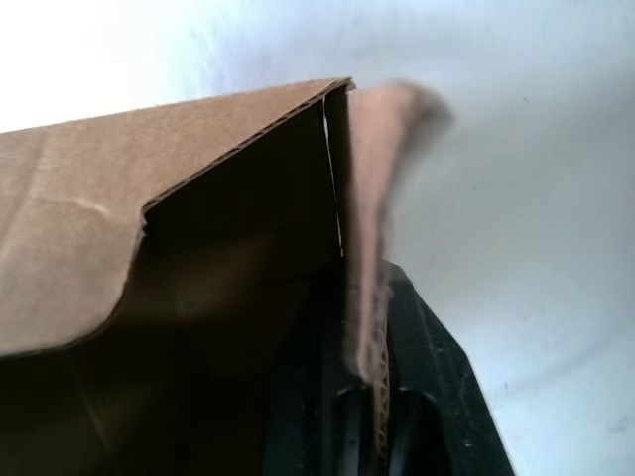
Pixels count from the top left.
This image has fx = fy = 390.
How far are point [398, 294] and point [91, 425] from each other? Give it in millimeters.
Approximately 93 millimeters.
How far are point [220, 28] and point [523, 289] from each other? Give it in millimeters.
Approximately 161 millimeters.
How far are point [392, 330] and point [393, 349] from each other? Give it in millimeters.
Approximately 4 millimeters.
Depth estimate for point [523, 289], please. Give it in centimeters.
Maybe 16.6 centimeters.
